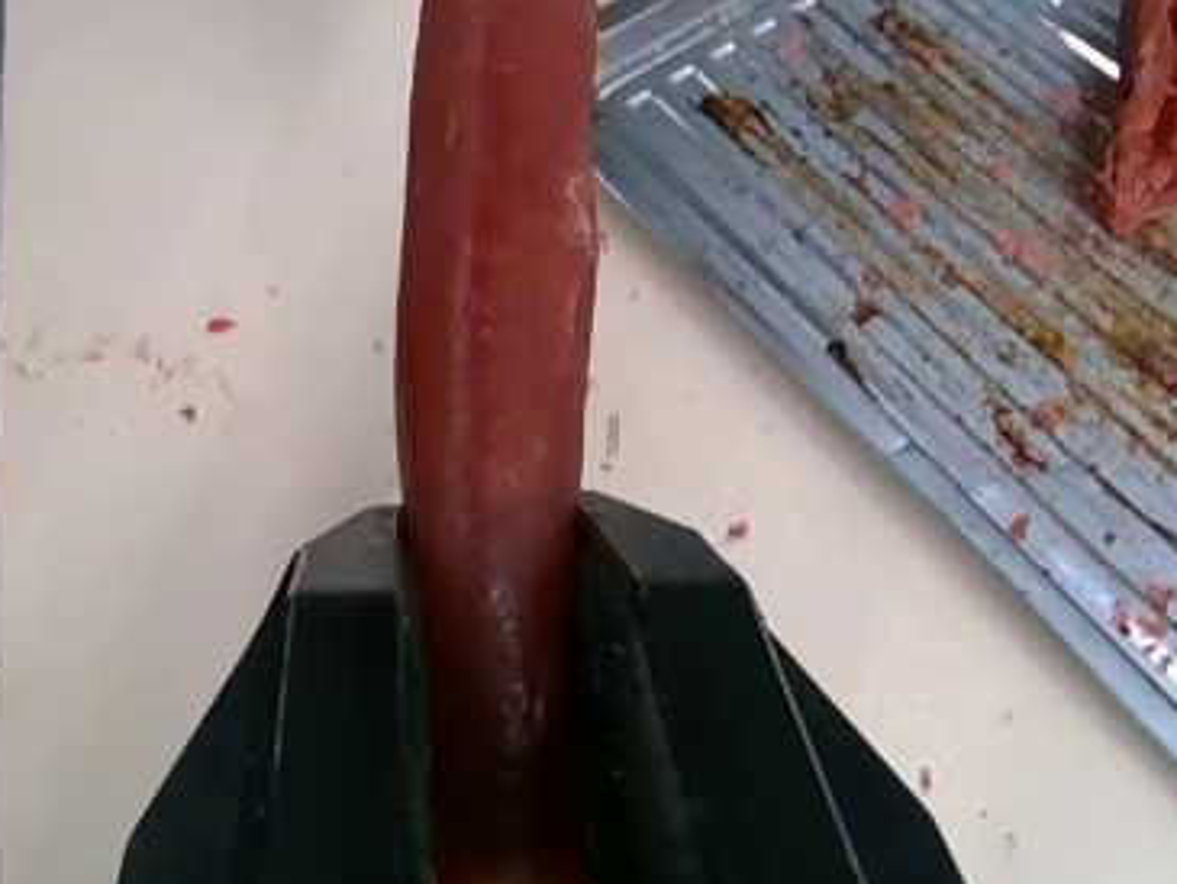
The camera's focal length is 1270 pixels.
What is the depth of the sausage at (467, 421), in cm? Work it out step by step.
True span ≈ 1.3 cm
Edge pixels: (398, 420), (582, 424)
Span in the image = √((582 - 398)² + (424 - 420)²) = 184 px
Distance = focal length · true span / span in the image = 1270 · 1.3 / 184 = 9.0 cm
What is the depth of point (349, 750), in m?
0.07
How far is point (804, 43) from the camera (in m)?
0.29
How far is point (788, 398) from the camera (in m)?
0.25
